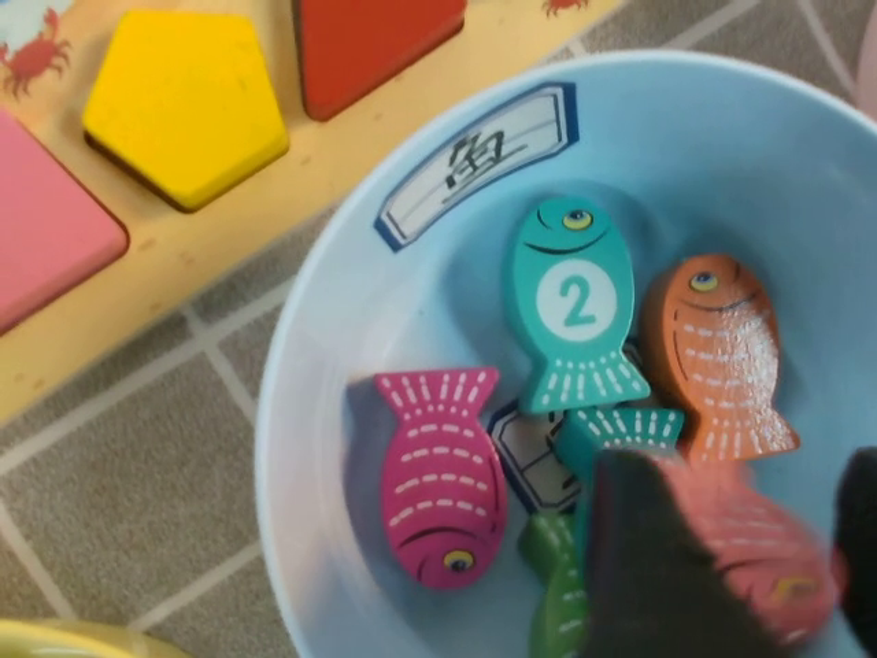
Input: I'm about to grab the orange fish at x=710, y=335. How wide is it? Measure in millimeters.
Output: 26 millimeters
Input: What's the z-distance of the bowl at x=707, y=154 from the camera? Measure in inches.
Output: 6.1 inches
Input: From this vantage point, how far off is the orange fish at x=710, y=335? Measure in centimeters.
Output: 16.2 centimeters
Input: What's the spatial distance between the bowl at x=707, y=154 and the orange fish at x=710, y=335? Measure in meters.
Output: 0.034 meters
